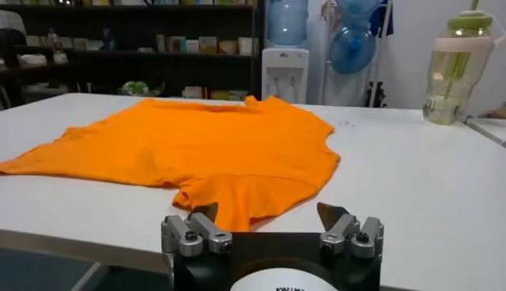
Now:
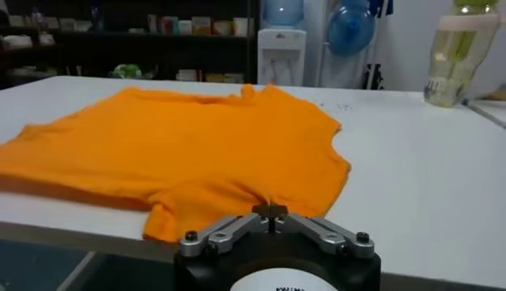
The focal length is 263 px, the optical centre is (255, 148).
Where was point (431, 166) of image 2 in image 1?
[429, 182]
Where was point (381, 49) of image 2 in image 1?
[383, 67]
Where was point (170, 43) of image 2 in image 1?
[177, 62]
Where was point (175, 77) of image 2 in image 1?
[181, 94]
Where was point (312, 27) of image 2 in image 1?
[315, 46]
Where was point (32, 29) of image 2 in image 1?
[47, 49]
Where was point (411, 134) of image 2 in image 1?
[410, 151]
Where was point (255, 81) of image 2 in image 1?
[259, 98]
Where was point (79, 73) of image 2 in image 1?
[89, 89]
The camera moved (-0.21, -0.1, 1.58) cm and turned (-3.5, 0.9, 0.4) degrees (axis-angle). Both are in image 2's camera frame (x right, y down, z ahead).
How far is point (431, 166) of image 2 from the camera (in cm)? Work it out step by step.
Match in image 1: (429, 182)
Lens distortion: small
Without the rotation = (429, 182) rotated by (3.5, -0.9, -0.4) degrees = (422, 164)
Parallax in x = 422 - 431 = -9 px, too small to triangulate
Depth: about 37.3 cm
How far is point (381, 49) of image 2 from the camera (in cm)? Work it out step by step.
Match in image 1: (383, 67)
Lens distortion: small
Without the rotation = (383, 67) rotated by (3.5, -0.9, -0.4) degrees = (380, 49)
Parallax in x = 380 - 381 = -1 px, too small to triangulate
Depth: about 180.7 cm
